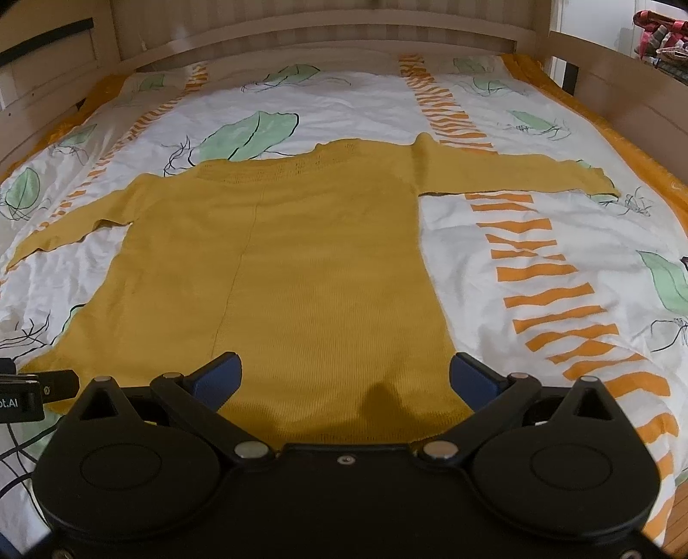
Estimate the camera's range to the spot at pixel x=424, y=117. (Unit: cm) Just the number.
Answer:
57.8
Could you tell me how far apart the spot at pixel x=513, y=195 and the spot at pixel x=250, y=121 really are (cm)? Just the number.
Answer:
58.3
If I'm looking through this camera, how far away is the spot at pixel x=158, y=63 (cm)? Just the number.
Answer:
98.8
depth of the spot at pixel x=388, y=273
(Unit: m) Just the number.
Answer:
0.289
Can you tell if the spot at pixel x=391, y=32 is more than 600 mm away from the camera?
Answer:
Yes
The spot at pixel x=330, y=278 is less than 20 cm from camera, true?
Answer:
No
